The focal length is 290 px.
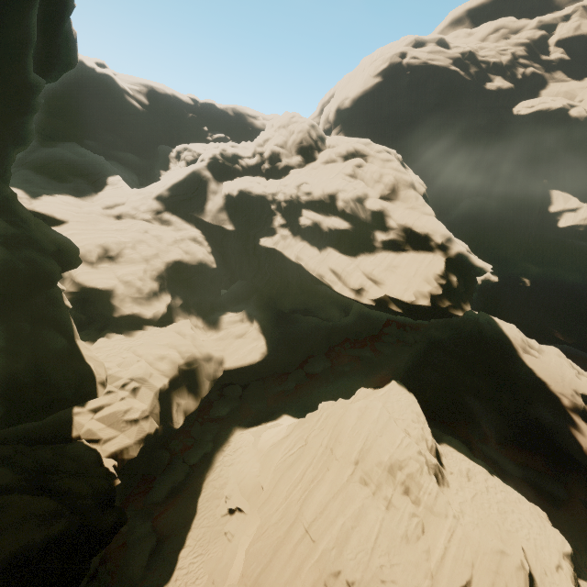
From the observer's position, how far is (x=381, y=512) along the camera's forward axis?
47.8ft

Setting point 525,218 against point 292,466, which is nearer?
point 292,466

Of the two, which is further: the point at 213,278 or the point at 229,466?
the point at 213,278

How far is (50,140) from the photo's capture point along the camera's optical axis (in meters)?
39.5

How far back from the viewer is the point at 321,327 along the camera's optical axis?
36.2m

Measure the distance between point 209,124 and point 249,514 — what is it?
67349 mm

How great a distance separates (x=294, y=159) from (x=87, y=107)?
107 ft

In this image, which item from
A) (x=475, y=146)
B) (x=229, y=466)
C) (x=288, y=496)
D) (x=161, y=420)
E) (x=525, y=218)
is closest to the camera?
(x=288, y=496)

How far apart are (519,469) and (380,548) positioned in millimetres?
20168

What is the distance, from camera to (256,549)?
14266mm

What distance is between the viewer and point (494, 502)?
57.0ft

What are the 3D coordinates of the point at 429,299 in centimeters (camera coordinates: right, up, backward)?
(1109, -49, -2389)

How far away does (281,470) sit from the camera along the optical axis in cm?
1903

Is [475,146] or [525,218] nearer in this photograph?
[525,218]

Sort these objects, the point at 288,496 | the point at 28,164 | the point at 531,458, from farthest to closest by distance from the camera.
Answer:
the point at 28,164, the point at 531,458, the point at 288,496

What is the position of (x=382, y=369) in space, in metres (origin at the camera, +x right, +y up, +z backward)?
(12.25, -10.47, -40.62)

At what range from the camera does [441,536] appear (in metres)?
13.9

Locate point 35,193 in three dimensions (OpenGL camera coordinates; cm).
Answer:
(-2484, 957, -2823)

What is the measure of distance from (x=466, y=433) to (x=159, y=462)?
2789 cm

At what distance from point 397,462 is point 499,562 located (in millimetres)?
5341

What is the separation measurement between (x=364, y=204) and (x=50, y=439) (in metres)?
30.1

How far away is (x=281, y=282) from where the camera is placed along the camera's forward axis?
112ft

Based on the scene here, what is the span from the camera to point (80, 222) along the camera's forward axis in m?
27.8
